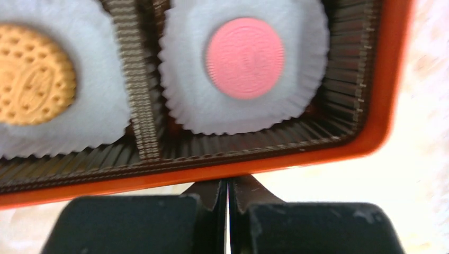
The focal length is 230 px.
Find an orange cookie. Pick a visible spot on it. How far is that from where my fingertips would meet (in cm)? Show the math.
Where the fingertips would meet: at (228, 156), depth ≈ 14.9 cm
Orange cookie: at (38, 79), depth ≈ 12.1 cm
Ahead = object depth - fingertip depth = 12.1 - 14.9 = -2.8 cm
Right of the fingertips ≈ -10.2 cm
Down from the fingertips ≈ -4.5 cm
Total distance = √(ahead² + right² + down²) = √((-2.8)² + (-10.2)² + (-4.5)²) = 11.5 cm
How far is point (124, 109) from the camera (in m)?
0.14
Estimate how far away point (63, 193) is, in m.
0.10
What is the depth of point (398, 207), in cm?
20.4
